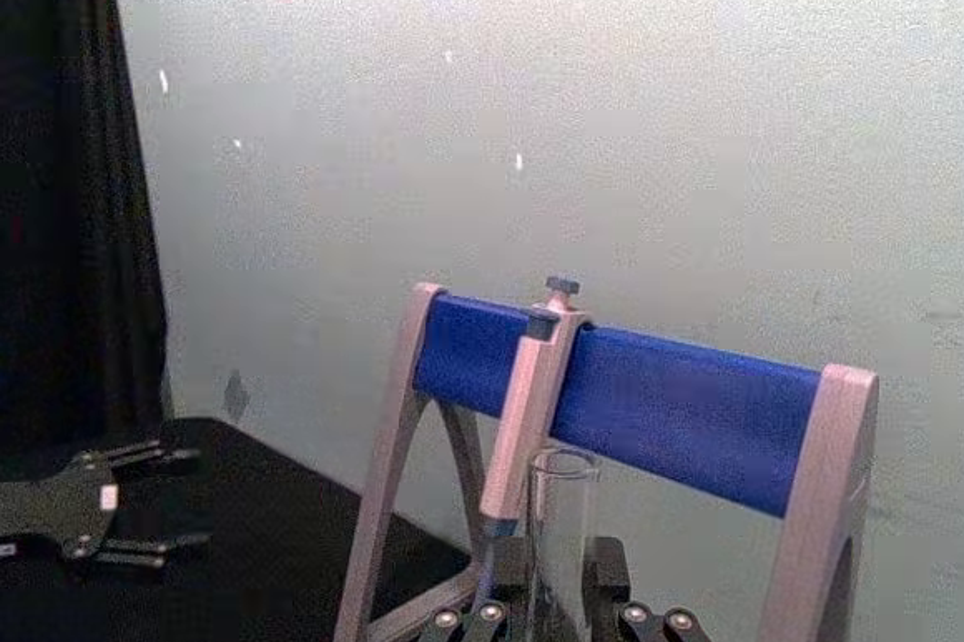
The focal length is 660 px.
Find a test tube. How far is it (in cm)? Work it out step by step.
Location: (562, 474)
Opposite edges: (527, 567), (588, 570)
Apparent span = sqrt((588 - 527)^2 + (570 - 567)^2) = 61 px
Physical span: about 1.4 cm
Depth = focal length * physical span / apparent span = 660 * 1.4 / 61 = 15.1 cm
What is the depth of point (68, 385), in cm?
94.9
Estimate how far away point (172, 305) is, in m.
0.96
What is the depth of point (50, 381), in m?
0.93
